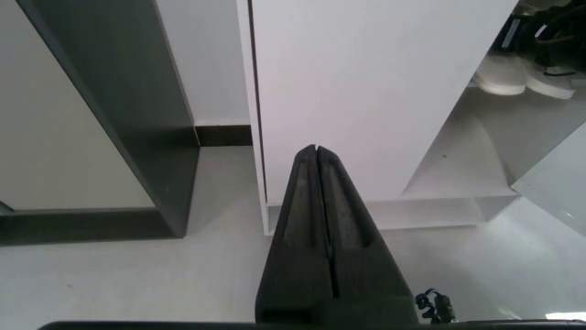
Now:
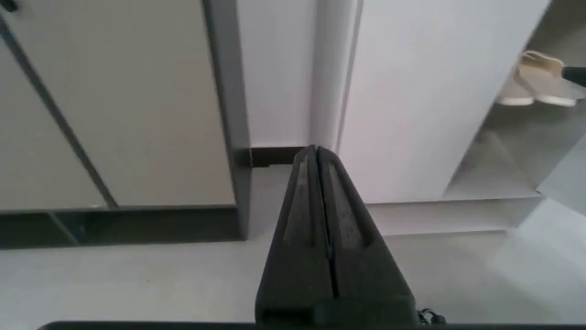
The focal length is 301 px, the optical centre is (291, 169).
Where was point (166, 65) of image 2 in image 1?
out of view
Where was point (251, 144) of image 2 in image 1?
[194, 122]
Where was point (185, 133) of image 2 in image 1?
[59, 136]
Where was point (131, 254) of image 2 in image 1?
[53, 254]
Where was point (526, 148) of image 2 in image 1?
[509, 136]
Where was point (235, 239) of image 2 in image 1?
[169, 237]
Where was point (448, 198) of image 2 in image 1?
[411, 196]
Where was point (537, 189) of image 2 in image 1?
[512, 186]
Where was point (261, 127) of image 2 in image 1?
[202, 106]
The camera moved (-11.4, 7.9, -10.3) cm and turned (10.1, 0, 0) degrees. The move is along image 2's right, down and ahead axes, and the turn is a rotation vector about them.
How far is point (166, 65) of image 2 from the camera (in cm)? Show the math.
Match in image 1: out of view, so can't triangulate
Depth ≈ 39.0 cm
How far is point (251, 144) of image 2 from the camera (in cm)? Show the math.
Match in image 1: (194, 122)
Lens distortion: small
Without the rotation = (194, 122) rotated by (-10.1, 0, 0) degrees = (195, 175)
Disparity in x = 195 - 251 = -56 px
Pixels from centre = 195 - 291 = -96 px
Depth = (focal length * move right - pixels from centre * move ahead) / disparity = (301 * (-11.4) - (-96) * (-10.3)) / (-56) = (-3431.4 - 988.8) / (-56) = -4420.2 / (-56) = 78.9 cm
